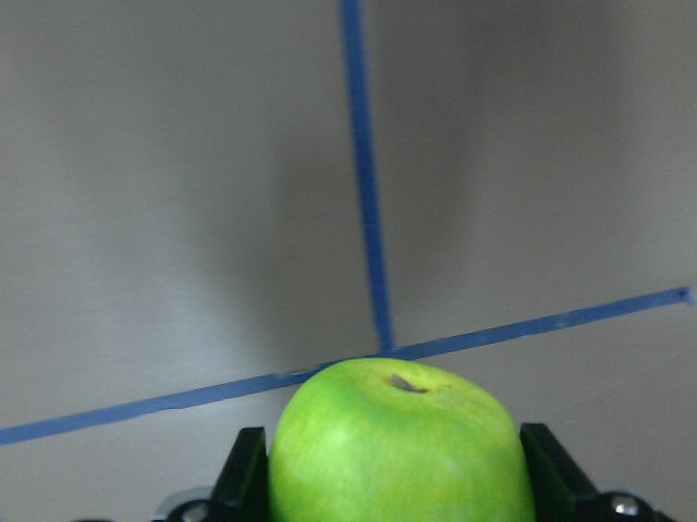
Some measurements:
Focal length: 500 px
the point at column 124, row 309 range from camera (m)	0.265
viewer distance to the point at column 673, row 405 (m)	0.320
Distance (the point at column 354, row 136, the point at column 338, row 383) (m)	0.137
the point at column 220, row 348 ↔ the point at column 662, row 295 distance (m)	0.257
the point at column 354, row 136 observed depth (m)	0.251
depth at the point at column 448, row 405 (m)	0.148
the point at column 220, row 348 depth (m)	0.277
